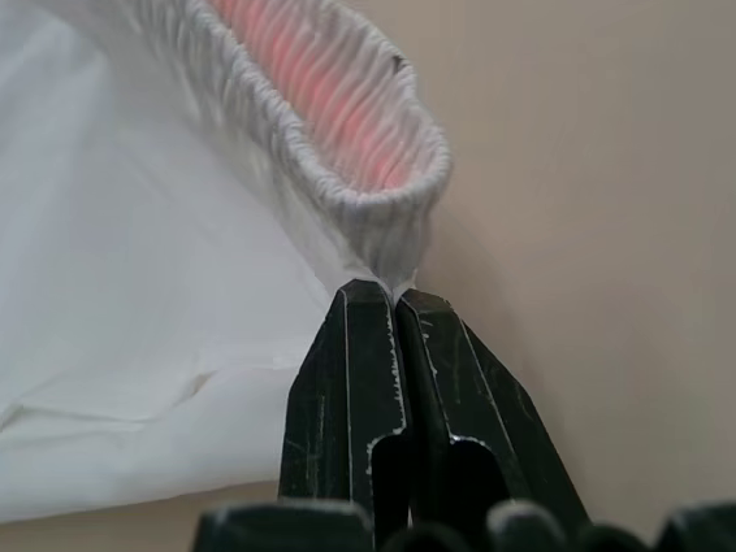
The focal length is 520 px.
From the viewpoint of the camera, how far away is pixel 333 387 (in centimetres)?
6.3

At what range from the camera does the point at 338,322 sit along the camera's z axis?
72mm

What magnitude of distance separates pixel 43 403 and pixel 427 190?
153mm

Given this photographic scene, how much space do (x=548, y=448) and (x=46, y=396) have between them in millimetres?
166

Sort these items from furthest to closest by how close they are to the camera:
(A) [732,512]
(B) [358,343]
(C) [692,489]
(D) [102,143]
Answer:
(D) [102,143] > (C) [692,489] > (B) [358,343] > (A) [732,512]

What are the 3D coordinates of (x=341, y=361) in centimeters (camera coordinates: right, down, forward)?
(-0.4, 1.1, 6.6)

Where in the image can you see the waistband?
(293, 52)

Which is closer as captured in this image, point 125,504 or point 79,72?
point 125,504

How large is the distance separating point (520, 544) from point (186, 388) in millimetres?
130

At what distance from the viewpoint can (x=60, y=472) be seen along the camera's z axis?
0.147 meters

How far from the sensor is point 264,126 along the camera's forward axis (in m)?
0.090

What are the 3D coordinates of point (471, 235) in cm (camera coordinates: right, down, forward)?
(3.4, -1.3, 16.9)

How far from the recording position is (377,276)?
0.085m

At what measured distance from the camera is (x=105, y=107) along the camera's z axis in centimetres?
20.1

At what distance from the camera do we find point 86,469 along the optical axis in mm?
146

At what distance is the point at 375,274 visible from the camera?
0.278 feet

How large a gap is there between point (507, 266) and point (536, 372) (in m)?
0.034

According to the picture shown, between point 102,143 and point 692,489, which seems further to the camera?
point 102,143
